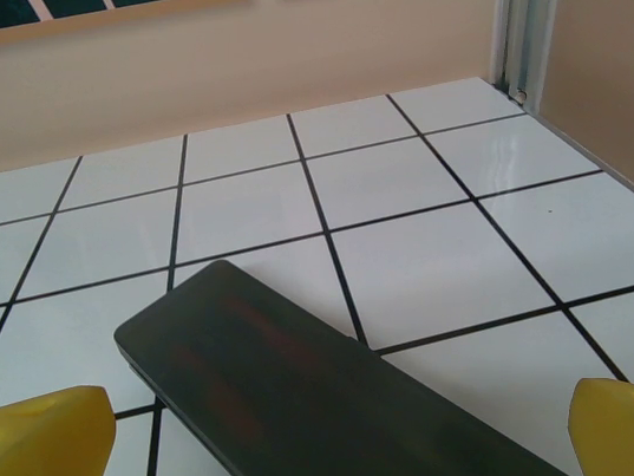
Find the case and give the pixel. [328, 422]
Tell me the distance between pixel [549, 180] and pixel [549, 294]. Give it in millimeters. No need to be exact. 110 mm
